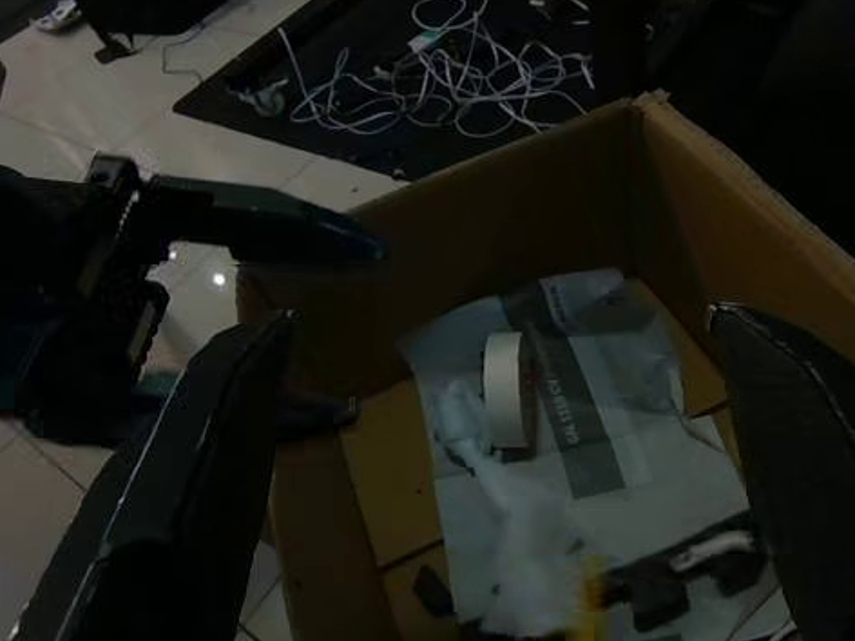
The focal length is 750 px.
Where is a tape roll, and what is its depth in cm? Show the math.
Pixel: (508, 379)
Endpoints: (508, 334), (508, 448)
Apparent size = 448 − 334 = 114 px
Physical size ≈ 7.4 cm
Depth = focal length × physical size ÷ apparent size = 750 × 7.4 ÷ 114 = 48.7 cm
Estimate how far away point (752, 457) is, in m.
0.096
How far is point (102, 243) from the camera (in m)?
0.204
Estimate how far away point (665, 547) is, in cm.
44.1
